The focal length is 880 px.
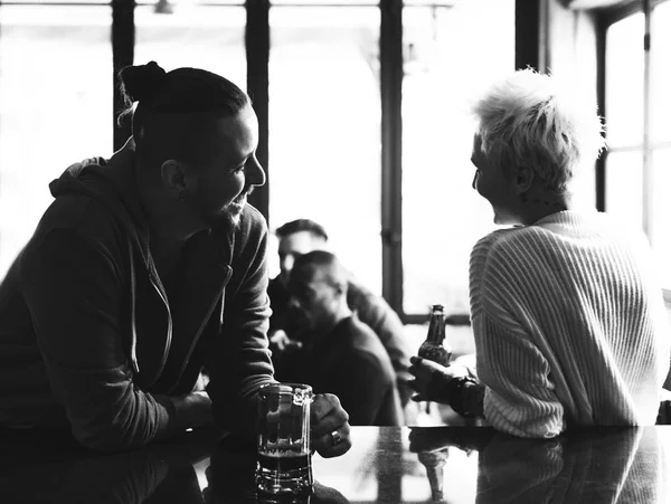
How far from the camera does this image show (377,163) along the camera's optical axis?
5.10 m

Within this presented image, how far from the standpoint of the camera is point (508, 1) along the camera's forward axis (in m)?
4.81

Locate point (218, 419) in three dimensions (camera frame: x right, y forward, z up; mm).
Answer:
(-176, 1317, -252)

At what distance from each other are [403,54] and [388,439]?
4044mm

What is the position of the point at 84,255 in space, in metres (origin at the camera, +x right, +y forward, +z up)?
(-0.34, 1.20, 0.00)

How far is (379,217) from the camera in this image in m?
5.11

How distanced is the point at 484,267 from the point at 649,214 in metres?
2.37

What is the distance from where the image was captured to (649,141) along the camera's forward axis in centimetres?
356

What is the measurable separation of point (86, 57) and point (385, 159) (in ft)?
5.93

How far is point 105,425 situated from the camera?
1.16m

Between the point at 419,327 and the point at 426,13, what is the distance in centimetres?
183

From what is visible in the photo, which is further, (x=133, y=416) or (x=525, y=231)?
(x=525, y=231)

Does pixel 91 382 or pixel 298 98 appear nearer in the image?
pixel 91 382

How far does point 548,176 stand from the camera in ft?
5.03

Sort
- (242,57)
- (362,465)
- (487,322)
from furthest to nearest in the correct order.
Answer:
1. (242,57)
2. (487,322)
3. (362,465)

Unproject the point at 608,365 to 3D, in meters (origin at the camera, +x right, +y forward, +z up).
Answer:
(0.43, 1.38, -0.18)

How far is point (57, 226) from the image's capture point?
120 centimetres

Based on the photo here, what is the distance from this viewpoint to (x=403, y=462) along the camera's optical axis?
3.67 feet

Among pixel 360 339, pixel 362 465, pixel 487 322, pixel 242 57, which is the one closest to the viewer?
pixel 362 465

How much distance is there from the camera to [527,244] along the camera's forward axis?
1395 millimetres

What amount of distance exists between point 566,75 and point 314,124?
154 centimetres

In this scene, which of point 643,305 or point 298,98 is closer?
point 643,305

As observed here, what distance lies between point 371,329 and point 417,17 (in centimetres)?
253
